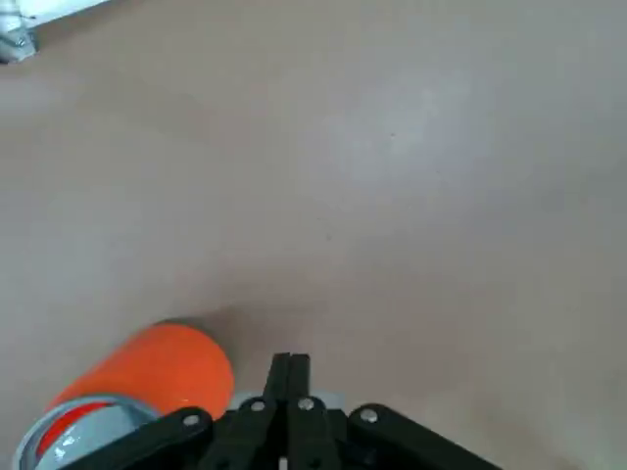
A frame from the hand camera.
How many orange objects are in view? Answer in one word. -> One
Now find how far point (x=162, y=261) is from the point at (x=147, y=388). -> 21.1 cm.
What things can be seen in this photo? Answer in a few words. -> An orange and grey object, a black gripper, a beige surface, and part of a white and silver object
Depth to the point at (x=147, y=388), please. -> 38.0 cm.
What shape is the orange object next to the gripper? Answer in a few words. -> Roughly a cylinder
